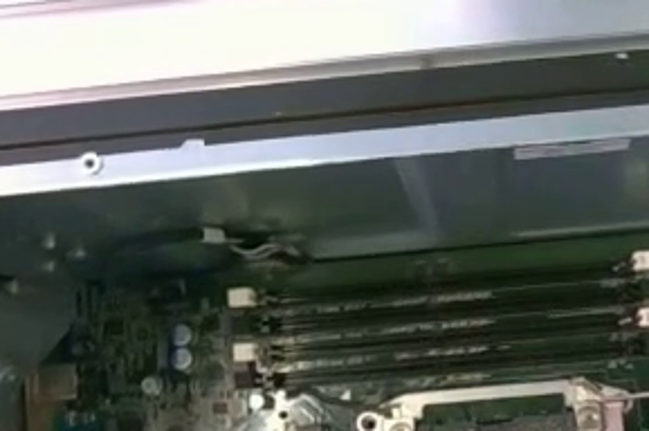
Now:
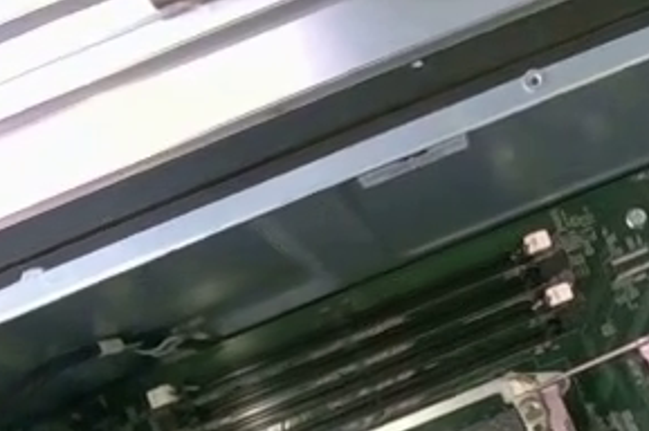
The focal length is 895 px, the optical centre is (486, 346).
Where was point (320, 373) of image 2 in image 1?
[396, 322]
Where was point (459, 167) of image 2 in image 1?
[596, 166]
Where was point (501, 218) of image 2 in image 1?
[614, 228]
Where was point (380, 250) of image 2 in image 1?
[495, 222]
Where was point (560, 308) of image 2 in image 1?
[646, 331]
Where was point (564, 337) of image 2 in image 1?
[640, 360]
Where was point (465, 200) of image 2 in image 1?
[593, 200]
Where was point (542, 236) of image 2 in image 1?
out of view
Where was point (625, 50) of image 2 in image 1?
out of view
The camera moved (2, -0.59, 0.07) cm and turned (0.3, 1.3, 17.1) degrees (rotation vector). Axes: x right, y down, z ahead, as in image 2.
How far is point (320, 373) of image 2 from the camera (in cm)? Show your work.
Match in image 1: (396, 322)
Lens distortion: small
Without the rotation = (396, 322) rotated by (-0.3, -1.3, -17.1) degrees = (373, 357)
Parallax in x = 373 - 320 = 53 px
Pixels from centre = 373 - 486 = -113 px
Depth = (focal length × move right - pixels from centre × move ahead) / parallax = (895 × 2 - (-113) × 0.07) / 53 = (1790 - (-7.91)) / 53 = 1797.91 / 53 = 33.9 cm
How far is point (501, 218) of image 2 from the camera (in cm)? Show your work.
Match in image 1: (614, 228)
Lens distortion: small
Without the rotation = (614, 228) rotated by (-0.3, -1.3, -17.1) degrees = (554, 204)
Parallax in x = 554 - 501 = 53 px
Pixels from centre = 554 - 486 = 68 px
Depth = (focal length × move right - pixels from centre × move ahead) / parallax = (895 × 2 - 68 × 0.07) / 53 = (1790 - 4.76) / 53 = 1785.24 / 53 = 33.7 cm
